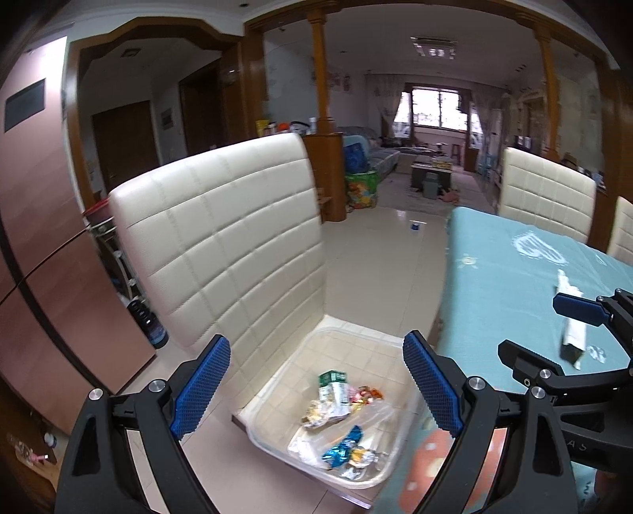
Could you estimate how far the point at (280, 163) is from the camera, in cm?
The point at (280, 163) sits about 42.5 centimetres away.

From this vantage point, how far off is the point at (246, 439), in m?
The camera is 0.753 metres from the point at (246, 439).

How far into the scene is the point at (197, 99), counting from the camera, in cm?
The point at (197, 99) sits about 243.5 centimetres away.

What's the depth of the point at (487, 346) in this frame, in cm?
21.8 centimetres.

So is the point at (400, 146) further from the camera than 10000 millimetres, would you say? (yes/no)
No

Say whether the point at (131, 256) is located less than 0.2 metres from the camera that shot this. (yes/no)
No

